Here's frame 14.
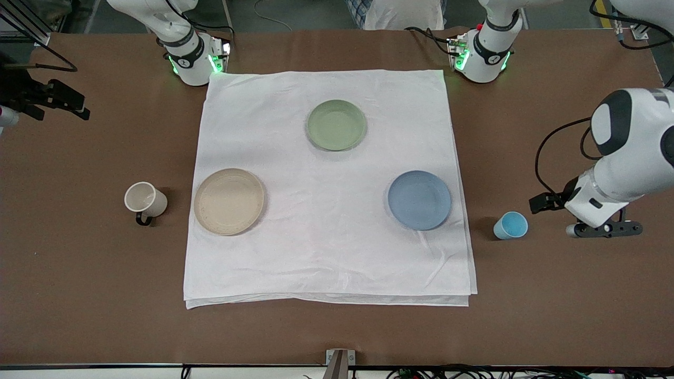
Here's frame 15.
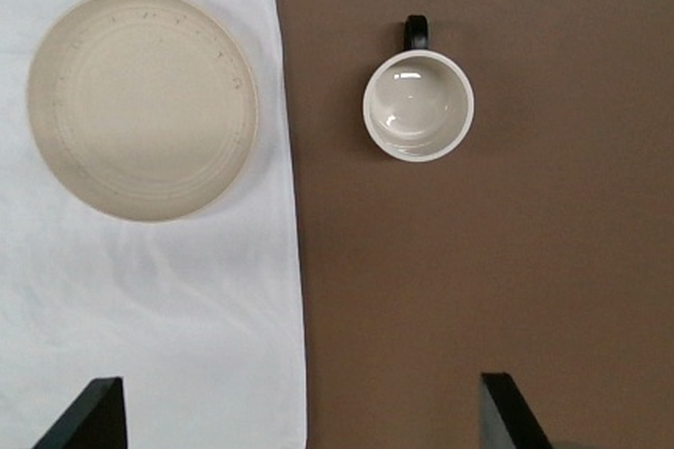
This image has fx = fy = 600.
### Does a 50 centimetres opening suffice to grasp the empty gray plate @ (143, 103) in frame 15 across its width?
Yes.

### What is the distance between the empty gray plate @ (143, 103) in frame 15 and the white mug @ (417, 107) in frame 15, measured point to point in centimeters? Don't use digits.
Twenty-seven centimetres.

